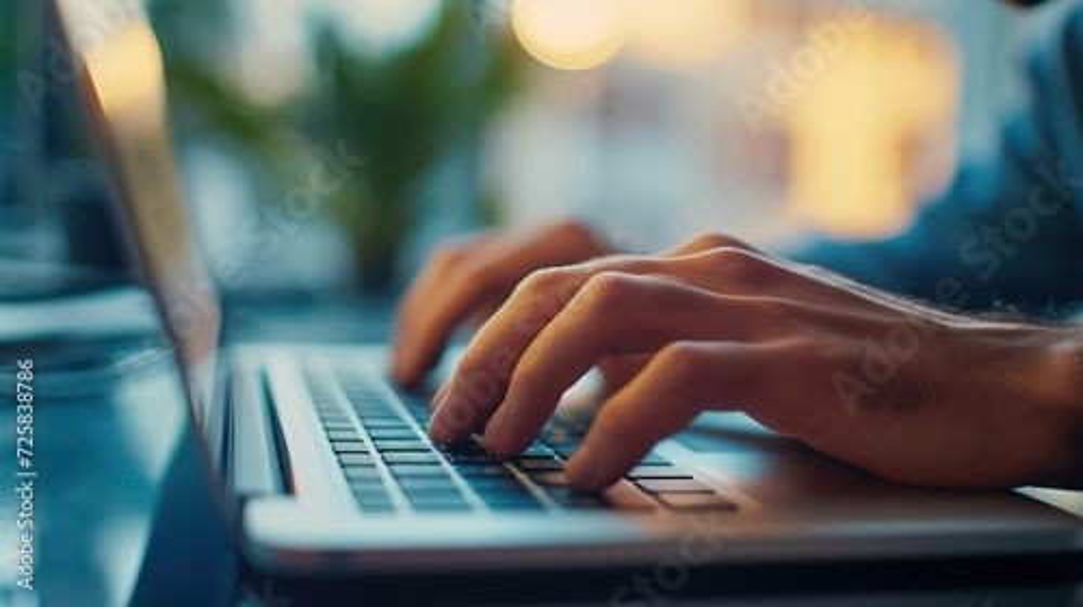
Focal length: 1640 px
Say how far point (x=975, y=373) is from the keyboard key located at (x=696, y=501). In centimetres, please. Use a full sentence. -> In the real scene, point (x=975, y=373) and the keyboard key located at (x=696, y=501) are separated by 11.6 centimeters, point to point.
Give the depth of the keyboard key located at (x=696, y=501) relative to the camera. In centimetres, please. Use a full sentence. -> In camera coordinates, the keyboard key located at (x=696, y=501) has a depth of 47.4 centimeters.
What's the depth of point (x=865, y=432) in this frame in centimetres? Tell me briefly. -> The z-distance from the camera to point (x=865, y=432) is 51.0 centimeters.
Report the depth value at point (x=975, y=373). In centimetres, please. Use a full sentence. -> The estimated depth of point (x=975, y=373) from the camera is 53.0 centimeters.
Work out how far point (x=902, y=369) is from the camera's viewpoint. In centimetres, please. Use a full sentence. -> Relative to the camera, point (x=902, y=369) sits at a depth of 52.0 centimeters.
